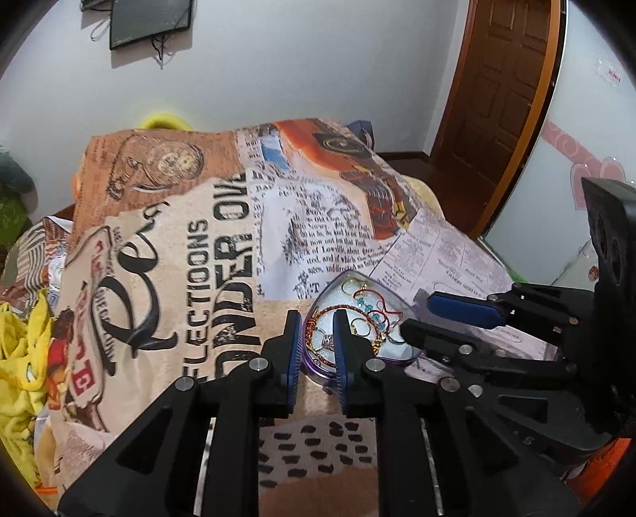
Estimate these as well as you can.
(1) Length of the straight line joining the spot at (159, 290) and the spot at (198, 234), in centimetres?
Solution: 7.4 centimetres
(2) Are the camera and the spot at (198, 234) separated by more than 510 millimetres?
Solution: no
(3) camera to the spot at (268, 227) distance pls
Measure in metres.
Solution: 0.252 metres
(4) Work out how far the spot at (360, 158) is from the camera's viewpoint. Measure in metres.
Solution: 0.557 metres
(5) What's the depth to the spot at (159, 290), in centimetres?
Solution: 18.7 centimetres
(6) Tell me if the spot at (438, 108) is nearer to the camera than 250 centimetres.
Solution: yes
